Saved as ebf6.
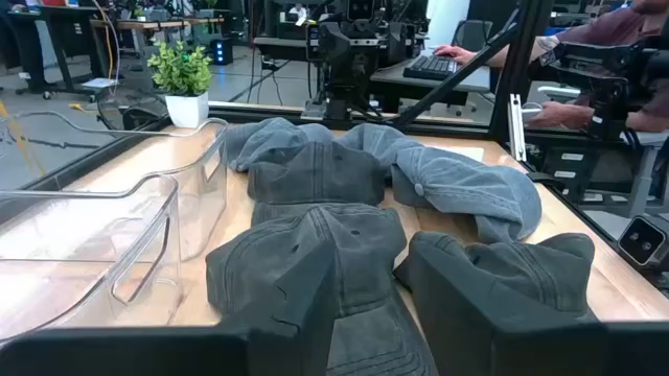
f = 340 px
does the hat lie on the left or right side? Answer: right
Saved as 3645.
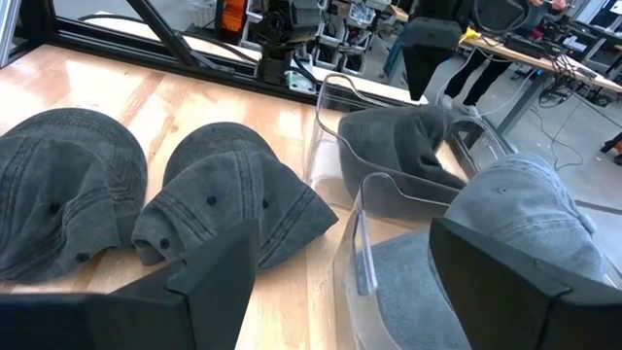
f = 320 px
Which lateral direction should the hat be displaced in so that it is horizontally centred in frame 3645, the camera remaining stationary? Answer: right
